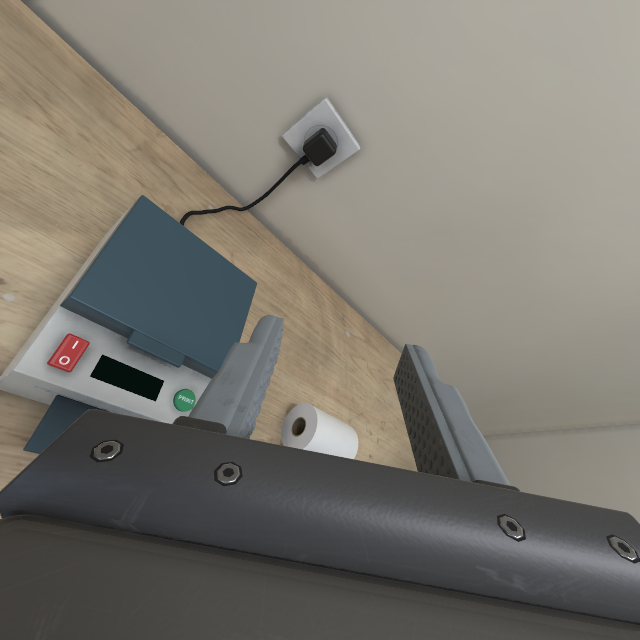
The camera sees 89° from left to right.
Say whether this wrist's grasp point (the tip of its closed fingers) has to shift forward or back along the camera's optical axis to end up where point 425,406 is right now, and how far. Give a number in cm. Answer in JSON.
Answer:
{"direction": "back", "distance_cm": 4.2}

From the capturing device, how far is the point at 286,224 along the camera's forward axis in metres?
0.61

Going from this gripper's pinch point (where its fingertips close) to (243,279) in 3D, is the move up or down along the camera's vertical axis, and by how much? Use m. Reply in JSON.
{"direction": "up", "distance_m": 0.061}

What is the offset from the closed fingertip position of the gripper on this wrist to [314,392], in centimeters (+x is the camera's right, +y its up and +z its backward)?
(-1.9, -11.6, -42.8)

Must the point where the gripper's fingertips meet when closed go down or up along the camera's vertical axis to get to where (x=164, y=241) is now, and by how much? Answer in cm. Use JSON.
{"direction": "up", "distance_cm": 9.0}

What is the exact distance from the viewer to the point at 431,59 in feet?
1.26

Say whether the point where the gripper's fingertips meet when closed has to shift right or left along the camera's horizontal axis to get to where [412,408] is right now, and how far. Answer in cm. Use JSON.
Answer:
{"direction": "right", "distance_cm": 2.5}

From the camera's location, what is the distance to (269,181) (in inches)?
21.39

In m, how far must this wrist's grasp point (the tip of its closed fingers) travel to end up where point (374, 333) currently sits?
0.69

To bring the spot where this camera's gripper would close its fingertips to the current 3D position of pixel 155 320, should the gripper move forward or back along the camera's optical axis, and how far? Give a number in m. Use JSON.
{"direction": "forward", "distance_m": 0.133}

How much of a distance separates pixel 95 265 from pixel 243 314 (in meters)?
0.15

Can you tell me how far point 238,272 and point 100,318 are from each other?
0.506 ft

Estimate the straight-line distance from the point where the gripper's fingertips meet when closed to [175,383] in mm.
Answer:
218

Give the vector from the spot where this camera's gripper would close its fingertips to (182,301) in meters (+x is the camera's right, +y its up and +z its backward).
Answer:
(-0.142, 0.031, -0.159)

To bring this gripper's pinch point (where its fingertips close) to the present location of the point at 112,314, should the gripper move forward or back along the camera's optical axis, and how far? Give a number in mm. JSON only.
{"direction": "forward", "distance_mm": 107}

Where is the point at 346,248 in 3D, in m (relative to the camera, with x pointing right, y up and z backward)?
(0.053, 0.142, -0.645)

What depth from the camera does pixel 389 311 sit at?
2.610 ft

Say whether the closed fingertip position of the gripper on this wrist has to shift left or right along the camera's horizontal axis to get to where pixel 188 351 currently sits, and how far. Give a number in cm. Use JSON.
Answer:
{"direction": "left", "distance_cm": 13.2}

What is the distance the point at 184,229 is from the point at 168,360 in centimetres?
14.0

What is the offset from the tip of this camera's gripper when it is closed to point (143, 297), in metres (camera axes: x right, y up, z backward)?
(-0.164, 0.033, -0.131)
